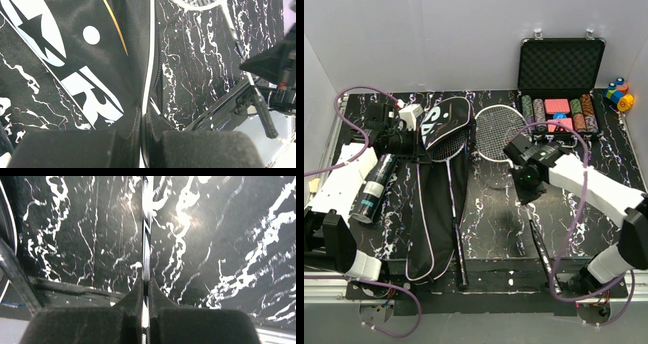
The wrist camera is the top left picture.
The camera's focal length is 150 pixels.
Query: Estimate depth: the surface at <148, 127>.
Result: 8.6cm
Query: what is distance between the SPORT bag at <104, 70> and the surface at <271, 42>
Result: 63.3cm
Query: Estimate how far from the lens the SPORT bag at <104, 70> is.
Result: 29.7cm
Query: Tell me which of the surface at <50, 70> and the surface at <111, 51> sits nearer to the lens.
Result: the surface at <50, 70>
